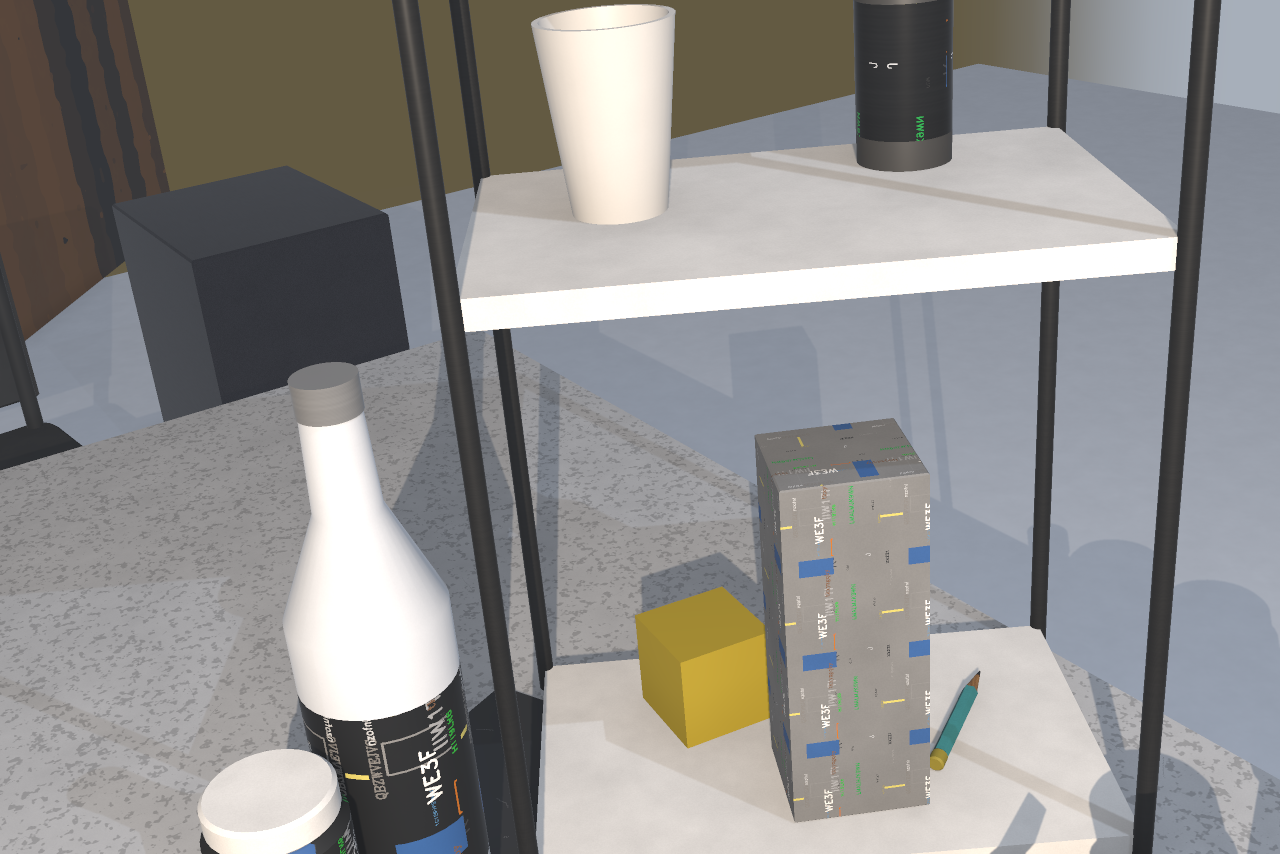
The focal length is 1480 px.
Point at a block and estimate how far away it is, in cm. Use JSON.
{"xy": [704, 666], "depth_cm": 82.2}
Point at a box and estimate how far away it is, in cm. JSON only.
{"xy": [846, 616], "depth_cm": 72.4}
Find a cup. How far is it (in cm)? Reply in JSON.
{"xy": [611, 106], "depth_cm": 66.4}
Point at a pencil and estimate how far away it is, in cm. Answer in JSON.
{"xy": [954, 724], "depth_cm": 82.4}
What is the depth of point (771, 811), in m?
0.784
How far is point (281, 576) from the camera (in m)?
1.090
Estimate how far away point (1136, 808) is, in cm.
73.6
